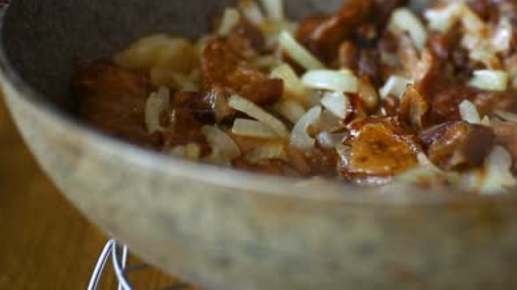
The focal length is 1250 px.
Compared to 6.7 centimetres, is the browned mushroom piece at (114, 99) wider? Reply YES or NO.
NO
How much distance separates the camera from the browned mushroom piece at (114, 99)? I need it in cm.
41.5
